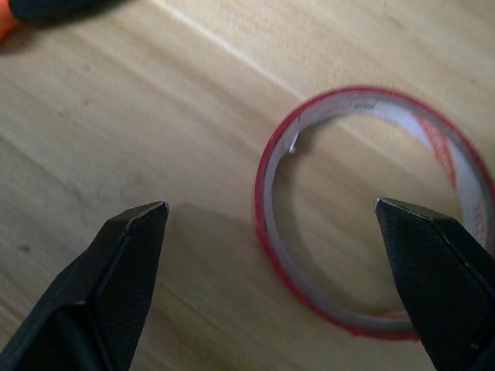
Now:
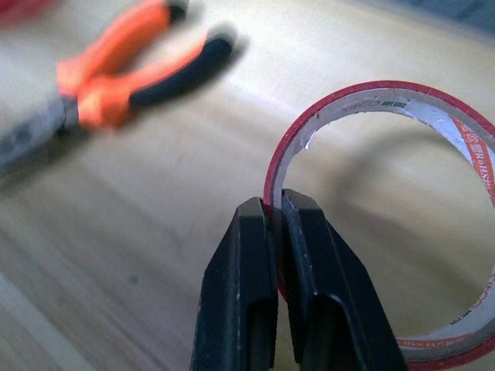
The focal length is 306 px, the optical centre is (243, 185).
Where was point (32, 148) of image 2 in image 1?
out of view
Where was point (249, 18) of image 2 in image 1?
out of view
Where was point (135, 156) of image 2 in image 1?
[25, 90]
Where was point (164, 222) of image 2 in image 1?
[64, 178]
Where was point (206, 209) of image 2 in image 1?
[118, 164]
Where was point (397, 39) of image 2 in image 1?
out of view
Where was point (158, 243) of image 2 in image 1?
[56, 204]
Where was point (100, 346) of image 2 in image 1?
out of view
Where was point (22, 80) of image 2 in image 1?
out of view
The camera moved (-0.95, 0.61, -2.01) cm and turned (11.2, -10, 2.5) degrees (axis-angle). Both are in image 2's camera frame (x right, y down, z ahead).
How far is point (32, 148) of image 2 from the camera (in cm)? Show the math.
Same point in image 1: out of view, so can't triangulate
Estimated depth ≈ 16.4 cm
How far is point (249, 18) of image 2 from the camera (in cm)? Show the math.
Same point in image 1: out of view, so can't triangulate
Estimated depth ≈ 19.7 cm
